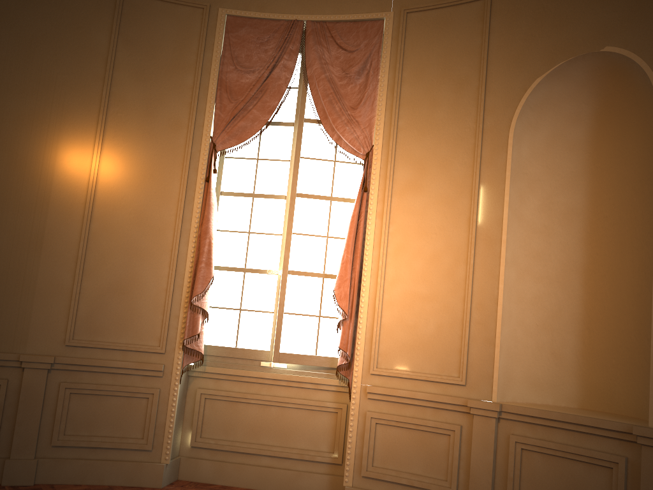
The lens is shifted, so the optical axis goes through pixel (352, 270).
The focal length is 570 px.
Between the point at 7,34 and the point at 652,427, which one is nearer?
the point at 652,427

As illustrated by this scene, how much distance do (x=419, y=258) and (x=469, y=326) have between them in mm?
611

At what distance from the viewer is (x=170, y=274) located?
431 cm

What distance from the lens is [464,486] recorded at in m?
3.67

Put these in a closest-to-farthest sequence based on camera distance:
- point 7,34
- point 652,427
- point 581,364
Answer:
point 652,427 < point 581,364 < point 7,34

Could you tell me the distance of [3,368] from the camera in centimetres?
396

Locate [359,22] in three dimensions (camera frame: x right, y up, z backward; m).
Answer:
(0.05, 1.99, -4.53)

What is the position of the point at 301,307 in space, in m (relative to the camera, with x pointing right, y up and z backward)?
(-0.39, -0.28, -4.41)

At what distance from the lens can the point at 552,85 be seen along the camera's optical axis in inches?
152

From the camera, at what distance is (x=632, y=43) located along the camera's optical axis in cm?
340

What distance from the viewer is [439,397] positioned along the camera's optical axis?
12.5 feet

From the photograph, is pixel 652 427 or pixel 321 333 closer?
pixel 652 427

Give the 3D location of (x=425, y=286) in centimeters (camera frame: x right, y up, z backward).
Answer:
(52, -11, -401)

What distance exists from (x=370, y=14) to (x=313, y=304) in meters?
2.33

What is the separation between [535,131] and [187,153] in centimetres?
261

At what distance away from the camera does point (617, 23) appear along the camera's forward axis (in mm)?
3487

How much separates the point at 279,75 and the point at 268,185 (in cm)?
87

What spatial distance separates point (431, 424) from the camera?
3.82 m

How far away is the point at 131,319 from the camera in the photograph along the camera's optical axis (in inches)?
167

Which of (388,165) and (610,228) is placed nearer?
(610,228)

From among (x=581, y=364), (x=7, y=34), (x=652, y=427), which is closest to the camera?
(x=652, y=427)

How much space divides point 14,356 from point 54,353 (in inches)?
9.8

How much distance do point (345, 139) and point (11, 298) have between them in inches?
105
